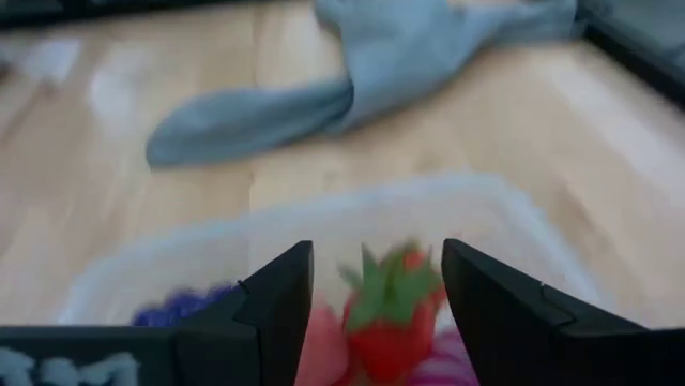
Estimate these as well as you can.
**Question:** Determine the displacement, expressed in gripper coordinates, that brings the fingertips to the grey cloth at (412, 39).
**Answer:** right by 1.5 inches, up by 2.9 inches, forward by 7.1 inches

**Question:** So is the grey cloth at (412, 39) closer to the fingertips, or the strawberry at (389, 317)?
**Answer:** the strawberry

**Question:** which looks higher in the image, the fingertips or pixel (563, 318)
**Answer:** the fingertips

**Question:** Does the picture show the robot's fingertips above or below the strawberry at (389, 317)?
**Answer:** above

